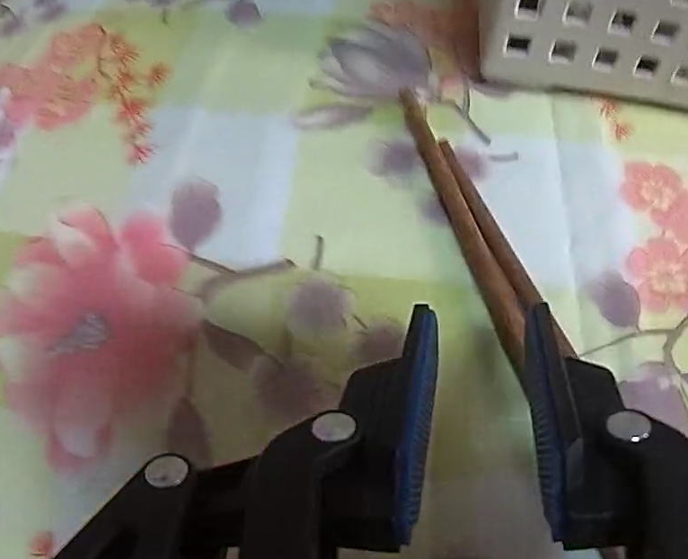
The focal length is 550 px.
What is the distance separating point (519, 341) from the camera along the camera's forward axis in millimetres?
148

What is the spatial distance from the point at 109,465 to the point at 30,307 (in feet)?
0.184

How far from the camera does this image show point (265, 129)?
0.612 ft

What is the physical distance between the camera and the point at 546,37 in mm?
167

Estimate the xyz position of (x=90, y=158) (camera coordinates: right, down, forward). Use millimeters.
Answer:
(-94, -38, 182)

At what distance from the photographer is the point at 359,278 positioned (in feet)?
0.532

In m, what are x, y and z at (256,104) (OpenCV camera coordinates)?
(-0.033, -0.061, 0.192)

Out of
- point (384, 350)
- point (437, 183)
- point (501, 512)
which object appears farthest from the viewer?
point (437, 183)

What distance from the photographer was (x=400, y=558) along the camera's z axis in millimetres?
128

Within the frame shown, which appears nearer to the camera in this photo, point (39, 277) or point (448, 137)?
point (39, 277)

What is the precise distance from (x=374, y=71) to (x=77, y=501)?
178 millimetres

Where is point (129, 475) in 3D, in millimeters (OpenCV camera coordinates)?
(-60, 54, 137)

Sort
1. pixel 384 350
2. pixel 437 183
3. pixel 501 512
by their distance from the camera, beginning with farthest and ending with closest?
pixel 437 183 > pixel 384 350 > pixel 501 512

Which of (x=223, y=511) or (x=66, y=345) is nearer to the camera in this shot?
(x=223, y=511)

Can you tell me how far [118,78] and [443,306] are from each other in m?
0.153

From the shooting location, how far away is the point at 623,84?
18.1 cm

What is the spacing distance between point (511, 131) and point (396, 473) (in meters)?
0.143

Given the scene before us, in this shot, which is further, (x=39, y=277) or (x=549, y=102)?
(x=549, y=102)

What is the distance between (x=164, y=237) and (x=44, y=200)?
53 mm

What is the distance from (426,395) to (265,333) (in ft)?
0.211

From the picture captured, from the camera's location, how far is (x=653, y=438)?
71 mm

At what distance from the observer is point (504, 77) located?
0.189 m

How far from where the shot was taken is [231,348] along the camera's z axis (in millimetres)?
153
